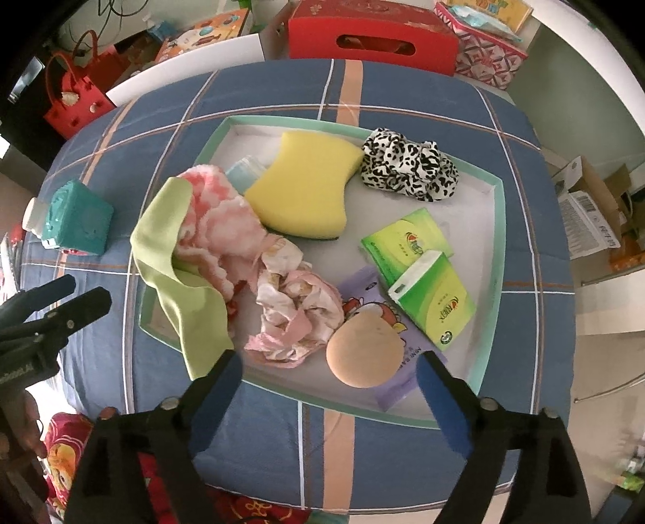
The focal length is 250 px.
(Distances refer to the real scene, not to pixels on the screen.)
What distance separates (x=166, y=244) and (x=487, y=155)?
1.084 ft

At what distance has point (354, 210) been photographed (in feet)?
0.690

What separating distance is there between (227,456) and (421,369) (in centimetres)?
19.9

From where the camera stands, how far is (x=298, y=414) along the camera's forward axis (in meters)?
0.186

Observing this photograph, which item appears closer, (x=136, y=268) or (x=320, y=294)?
(x=320, y=294)

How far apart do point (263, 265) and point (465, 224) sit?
18.4cm

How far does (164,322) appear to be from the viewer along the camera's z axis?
0.198 metres

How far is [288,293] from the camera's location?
162 mm

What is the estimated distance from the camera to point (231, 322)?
19.5cm

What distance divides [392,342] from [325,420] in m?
0.092

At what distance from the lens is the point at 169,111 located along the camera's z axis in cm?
25.6

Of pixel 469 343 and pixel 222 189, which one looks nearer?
pixel 222 189

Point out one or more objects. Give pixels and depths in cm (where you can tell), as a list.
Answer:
- yellow sponge [306,189]: 17.1 cm
- tan round puff [365,348]: 15.3 cm
- crumpled pink printed cloth [294,315]: 15.6 cm
- red bag [76,100]
- light green cloth [181,282]: 14.0 cm
- black-and-white spotted fabric [407,165]: 17.0 cm

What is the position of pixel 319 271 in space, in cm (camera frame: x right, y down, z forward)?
(-0.6, -1.1, 20.2)

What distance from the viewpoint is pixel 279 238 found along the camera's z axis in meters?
0.172

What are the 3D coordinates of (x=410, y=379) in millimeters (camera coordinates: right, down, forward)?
(62, 70, 168)

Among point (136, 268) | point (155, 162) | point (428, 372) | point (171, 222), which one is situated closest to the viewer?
point (428, 372)

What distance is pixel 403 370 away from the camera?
0.168 meters
